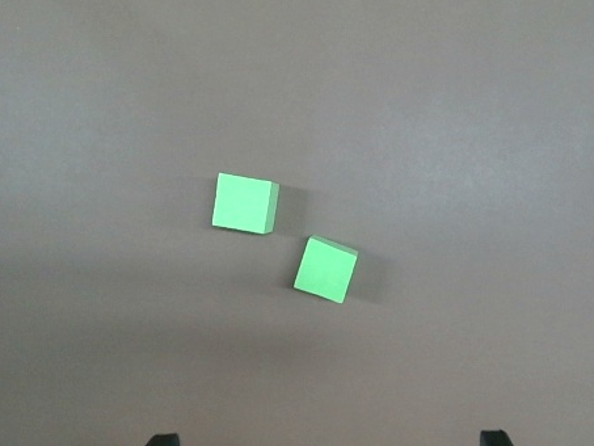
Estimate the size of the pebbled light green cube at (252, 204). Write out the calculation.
Real span ≈ 6.8 cm
Edge pixels: (215, 198), (275, 208)
Span in pixels = √((275 - 215)² + (208 - 198)²) = 61 px
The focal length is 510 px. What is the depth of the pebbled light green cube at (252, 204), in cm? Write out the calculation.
Depth = focal length × real span / span in pixels = 510 × 6.8 / 61 = 56.9 cm
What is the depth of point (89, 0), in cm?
61.2
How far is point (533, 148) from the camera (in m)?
0.624
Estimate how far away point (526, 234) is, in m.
0.635
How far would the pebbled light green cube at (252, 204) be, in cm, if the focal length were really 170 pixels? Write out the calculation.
Depth = focal length × real span / span in pixels = 170 × 6.8 / 61 = 19.0 cm
